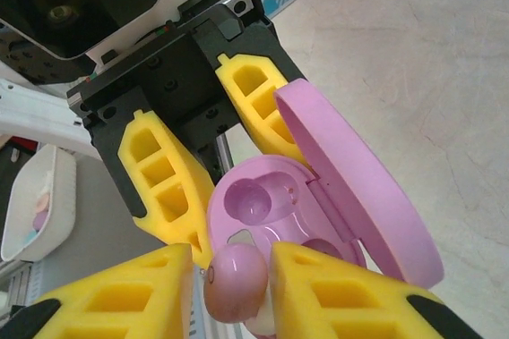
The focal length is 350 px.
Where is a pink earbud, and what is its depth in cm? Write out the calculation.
Position in the image: (236, 279)
Edge pixels: (236, 243), (236, 322)
Size in pixels = 322 − 243 = 79 px
Actual size ≈ 1.9 cm
Distance from the camera = focal length × actual size / size in pixels = 350 × 1.9 / 79 = 8.4 cm
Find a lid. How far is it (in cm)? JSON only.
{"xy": [382, 217], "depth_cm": 6.8}
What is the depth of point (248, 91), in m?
0.13
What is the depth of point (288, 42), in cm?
56.7
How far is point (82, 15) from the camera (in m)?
0.11
